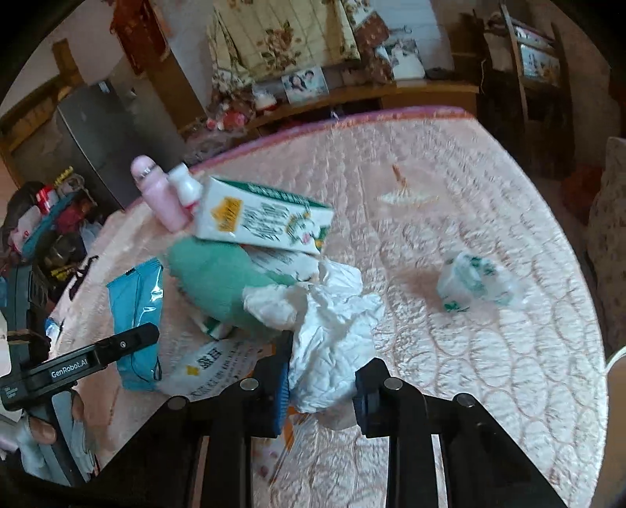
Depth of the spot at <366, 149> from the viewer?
In this image, the depth of the spot at <366, 149> is roughly 357 millimeters.
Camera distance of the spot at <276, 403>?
In this image, the depth of the spot at <276, 403> is roughly 70 millimeters.
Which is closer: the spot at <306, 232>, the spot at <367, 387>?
Between the spot at <306, 232> and the spot at <367, 387>, the one more in the foreground is the spot at <367, 387>.
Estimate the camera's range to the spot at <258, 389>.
The z-distance from the camera to the spot at <258, 389> is 73 millimeters.
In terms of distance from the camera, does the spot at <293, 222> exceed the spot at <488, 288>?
Yes.
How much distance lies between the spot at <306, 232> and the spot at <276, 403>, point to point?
The distance separating the spot at <306, 232> and the spot at <276, 403> is roughly 162 millimeters.
